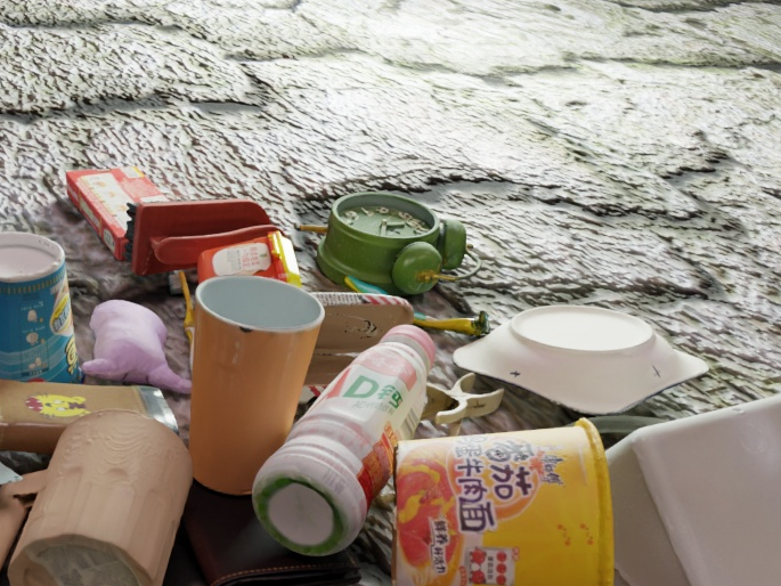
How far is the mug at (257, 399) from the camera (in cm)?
65.0
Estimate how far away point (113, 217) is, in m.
0.990
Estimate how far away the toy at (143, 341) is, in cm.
79.0
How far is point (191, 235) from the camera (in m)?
0.896
